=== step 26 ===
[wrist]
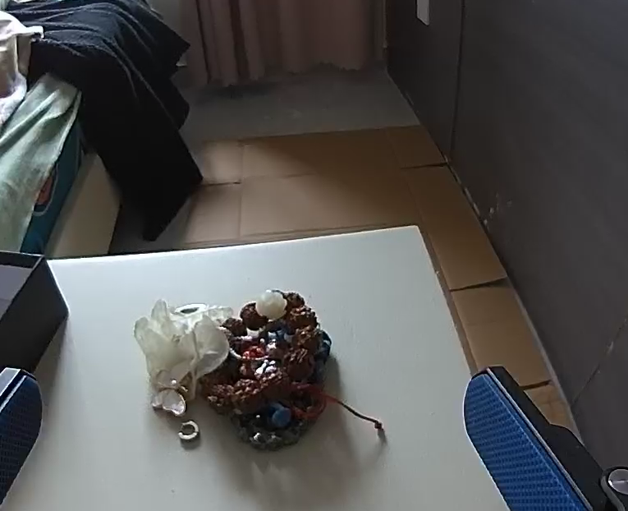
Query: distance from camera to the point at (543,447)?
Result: 0.080m.
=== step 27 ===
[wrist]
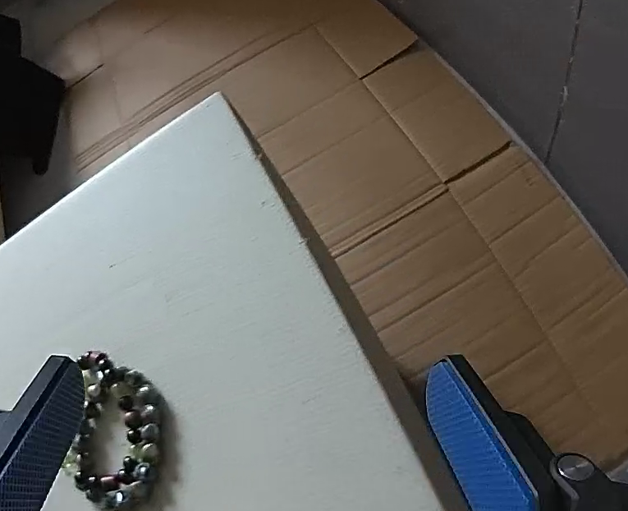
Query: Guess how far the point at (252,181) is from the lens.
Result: 0.254m.
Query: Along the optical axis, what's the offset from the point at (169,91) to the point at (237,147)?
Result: -0.677m.
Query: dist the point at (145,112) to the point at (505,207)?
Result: 0.691m.
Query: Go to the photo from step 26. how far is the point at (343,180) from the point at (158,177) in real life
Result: 0.466m.
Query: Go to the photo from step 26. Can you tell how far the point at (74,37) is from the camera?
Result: 0.865m.
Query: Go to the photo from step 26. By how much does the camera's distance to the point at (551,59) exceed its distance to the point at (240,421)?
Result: 0.428m.
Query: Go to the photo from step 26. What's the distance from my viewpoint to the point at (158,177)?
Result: 1.136m.
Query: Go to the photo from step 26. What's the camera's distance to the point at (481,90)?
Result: 1.028m.
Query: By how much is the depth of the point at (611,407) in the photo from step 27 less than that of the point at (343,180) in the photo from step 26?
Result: 0.749m.
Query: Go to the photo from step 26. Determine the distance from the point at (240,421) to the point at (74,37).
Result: 0.895m.
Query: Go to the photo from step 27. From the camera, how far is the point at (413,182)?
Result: 0.730m.
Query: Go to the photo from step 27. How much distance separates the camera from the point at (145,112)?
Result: 0.938m.
